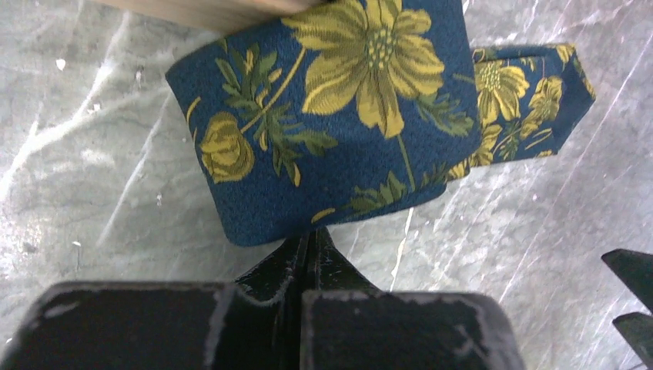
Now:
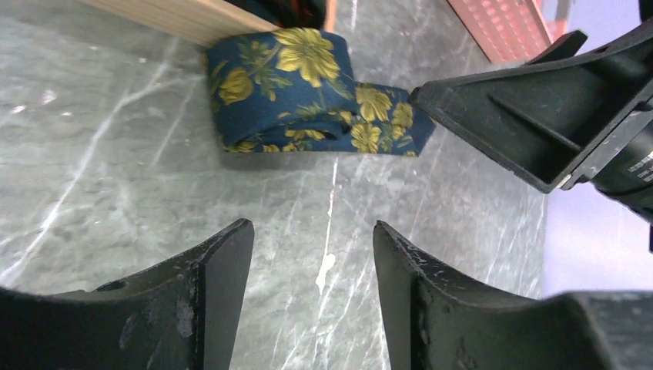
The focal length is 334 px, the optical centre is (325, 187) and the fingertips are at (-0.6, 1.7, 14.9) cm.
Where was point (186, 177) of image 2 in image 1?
[161, 254]
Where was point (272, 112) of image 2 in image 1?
[300, 211]
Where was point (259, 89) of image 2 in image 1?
[268, 161]
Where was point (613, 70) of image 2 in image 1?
out of view
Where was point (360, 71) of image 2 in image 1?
[478, 42]
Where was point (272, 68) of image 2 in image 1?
[289, 111]
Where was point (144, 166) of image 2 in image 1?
[84, 247]
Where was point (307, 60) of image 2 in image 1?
[371, 73]
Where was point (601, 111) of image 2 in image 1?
out of view
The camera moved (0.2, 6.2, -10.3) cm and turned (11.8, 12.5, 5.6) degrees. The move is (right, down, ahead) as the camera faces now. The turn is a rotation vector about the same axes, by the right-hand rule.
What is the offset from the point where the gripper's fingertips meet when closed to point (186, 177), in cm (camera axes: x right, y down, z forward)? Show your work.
Same point in image 1: (161, 254)
Lens distortion: small
Corrected for the turn = (161, 254) rotated by (-11.8, -12.5, -5.6) degrees = (53, 371)
Shift in y = 371 − 177 = 194 px
Pixels from centre = 371 − 187 = 184 px
Depth = (focal length × move down − pixels from centre × move ahead) ÷ shift = (334 × 6.2 − 184 × (-10.3)) ÷ 194 = (2070.8 − (-1895.2)) ÷ 194 = 3966 ÷ 194 = 20.4 cm
Right of the camera = (x − centre x) × depth ÷ focal length = (186 − 325) × 20.4 ÷ 334 = -8.5 cm
Down from the camera = (y − centre y) × depth ÷ focal length = (177 − 187) × 20.4 ÷ 334 = -0.6 cm
Offset = (right, down, depth) − fingertips = (-8.5, -0.6, 20.4) − (-0.6, 1.7, 14.9) = (-7.9, -2.3, 5.5) cm
Between the fingers? no
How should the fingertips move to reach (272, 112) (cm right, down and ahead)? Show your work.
Same point in image 1: (300, 211)
Lens distortion: small
Corrected for the turn = (300, 211) rotated by (-11.8, -12.5, -5.6) degrees = (228, 291)
Shift in y = 291 − 112 = 179 px
Pixels from centre = 291 − 187 = 104 px
Depth = (focal length × move down − pixels from centre × move ahead) ÷ shift = (334 × 6.2 − 104 × (-10.3)) ÷ 179 = (2070.8 − (-1071.2)) ÷ 179 = 3142 ÷ 179 = 17.6 cm
Right of the camera = (x − centre x) × depth ÷ focal length = (272 − 325) × 17.6 ÷ 334 = -2.8 cm
Down from the camera = (y − centre y) × depth ÷ focal length = (112 − 187) × 17.6 ÷ 334 = -4.0 cm
Offset = (right, down, depth) − fingertips = (-2.8, -4.0, 17.6) − (-0.6, 1.7, 14.9) = (-2.2, -5.7, 2.7) cm
Between the fingers? no
